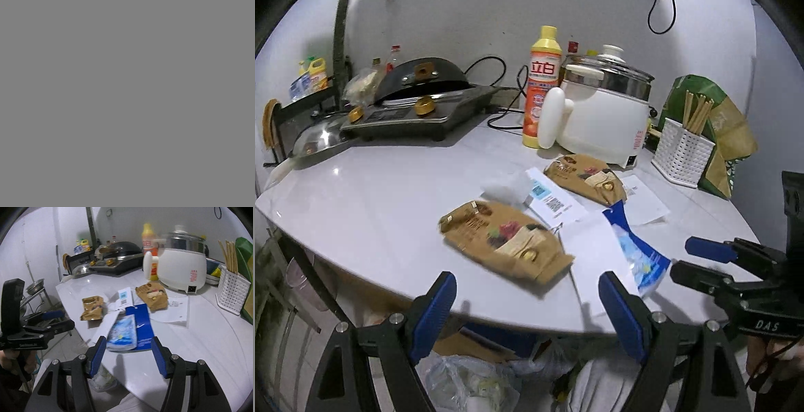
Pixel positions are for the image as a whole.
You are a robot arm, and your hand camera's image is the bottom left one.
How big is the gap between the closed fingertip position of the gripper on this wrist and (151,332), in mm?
60

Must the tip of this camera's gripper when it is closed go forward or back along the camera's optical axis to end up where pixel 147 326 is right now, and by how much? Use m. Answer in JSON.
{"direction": "forward", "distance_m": 0.054}

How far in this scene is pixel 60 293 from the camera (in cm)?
46.6

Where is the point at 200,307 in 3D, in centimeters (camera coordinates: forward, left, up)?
(20.9, -19.6, 1.5)

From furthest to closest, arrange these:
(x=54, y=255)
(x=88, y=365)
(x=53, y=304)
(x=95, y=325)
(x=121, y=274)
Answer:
1. (x=53, y=304)
2. (x=54, y=255)
3. (x=121, y=274)
4. (x=95, y=325)
5. (x=88, y=365)

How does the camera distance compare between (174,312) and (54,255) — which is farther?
(54,255)

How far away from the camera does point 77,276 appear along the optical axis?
66.6 cm

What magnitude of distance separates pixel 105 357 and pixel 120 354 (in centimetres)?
2.6

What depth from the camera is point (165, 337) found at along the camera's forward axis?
163mm

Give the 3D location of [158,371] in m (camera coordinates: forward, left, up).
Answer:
(0.119, -0.044, -0.087)

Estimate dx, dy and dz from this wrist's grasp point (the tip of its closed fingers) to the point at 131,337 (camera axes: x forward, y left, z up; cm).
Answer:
(2.9, -0.4, -0.4)

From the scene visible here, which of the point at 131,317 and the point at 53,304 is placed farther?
the point at 53,304

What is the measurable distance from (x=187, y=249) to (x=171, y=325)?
20.7 centimetres

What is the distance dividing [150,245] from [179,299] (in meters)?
0.21

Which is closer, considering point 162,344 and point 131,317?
point 162,344

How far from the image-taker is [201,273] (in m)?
0.21

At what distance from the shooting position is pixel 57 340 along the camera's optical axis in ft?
3.60

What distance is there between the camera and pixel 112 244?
0.56m

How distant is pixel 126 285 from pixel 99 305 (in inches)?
6.41

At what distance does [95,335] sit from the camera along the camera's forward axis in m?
0.18

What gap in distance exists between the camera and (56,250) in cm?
97.7

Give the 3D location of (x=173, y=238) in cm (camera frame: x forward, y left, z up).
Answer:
(18.4, -12.3, 20.0)

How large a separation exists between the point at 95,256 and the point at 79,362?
3.282 feet

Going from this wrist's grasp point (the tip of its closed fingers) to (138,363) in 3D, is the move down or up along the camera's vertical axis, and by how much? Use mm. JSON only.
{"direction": "down", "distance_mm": 43}

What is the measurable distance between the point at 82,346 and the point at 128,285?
69.0cm

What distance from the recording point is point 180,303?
223 millimetres

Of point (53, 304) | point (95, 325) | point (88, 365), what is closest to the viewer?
point (88, 365)
